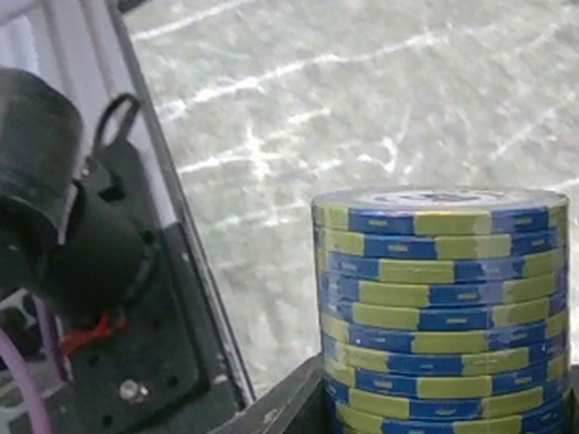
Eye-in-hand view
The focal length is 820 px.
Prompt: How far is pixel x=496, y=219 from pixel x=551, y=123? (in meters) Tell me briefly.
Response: The segment joining pixel x=496, y=219 and pixel x=551, y=123 has a length of 0.347 metres.

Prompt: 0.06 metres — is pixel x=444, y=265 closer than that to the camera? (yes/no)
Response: No

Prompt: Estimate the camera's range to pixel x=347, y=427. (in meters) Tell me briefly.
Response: Measured from the camera, pixel x=347, y=427 is 0.120 metres away.

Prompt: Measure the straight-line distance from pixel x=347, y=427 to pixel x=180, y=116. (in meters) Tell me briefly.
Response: The direct distance between pixel x=347, y=427 and pixel x=180, y=116 works out to 0.466 metres.

